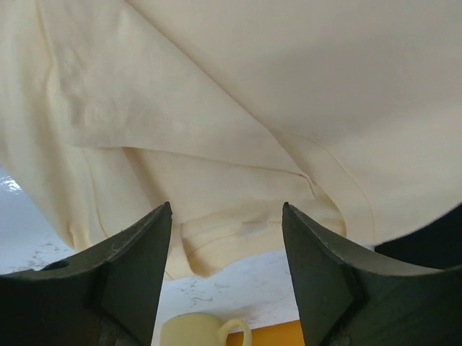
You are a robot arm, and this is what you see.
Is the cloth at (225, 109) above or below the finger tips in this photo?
Above.
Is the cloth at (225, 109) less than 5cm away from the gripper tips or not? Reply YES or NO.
NO.
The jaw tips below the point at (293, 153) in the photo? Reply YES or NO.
YES.
